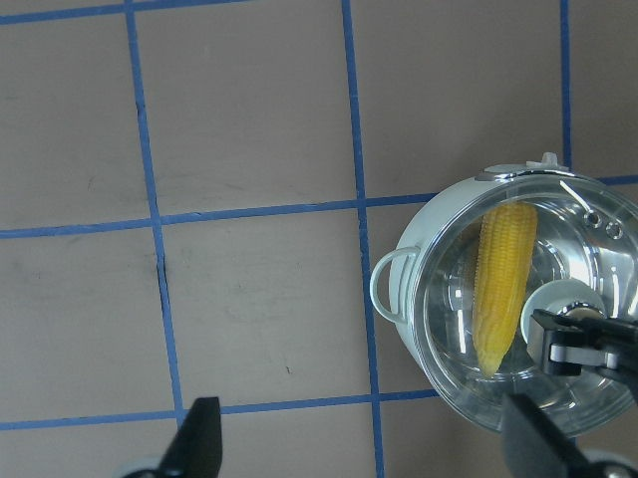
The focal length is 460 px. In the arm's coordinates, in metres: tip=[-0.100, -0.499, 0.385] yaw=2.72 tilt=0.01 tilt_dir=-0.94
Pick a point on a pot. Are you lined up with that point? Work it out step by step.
Pot: pixel (419, 258)
Where the gripper would land: (334, 255)
Offset right in the image ≈ 0.074 m
Offset up in the image ≈ 0.015 m
Image right, in the arm's axes = (cos(yaw), sin(yaw)) = (cos(2.72), sin(2.72)) = (-0.912, 0.409)
Image up, in the arm's axes = (-sin(yaw), cos(yaw)) = (-0.409, -0.912)
Move = offset right × image right + offset up × image up = 0.074 × (-0.912, 0.409) + 0.015 × (-0.409, -0.912) = (-0.074, 0.017) m
New position = tip + move = (-0.100, -0.499) + (-0.074, 0.017) = (-0.174, -0.482) m
Distance to move = √((-0.074)² + 0.017²) = 0.076 m
Lined up (within 0.02 m)? 0.076 ≥ 0.02, so no
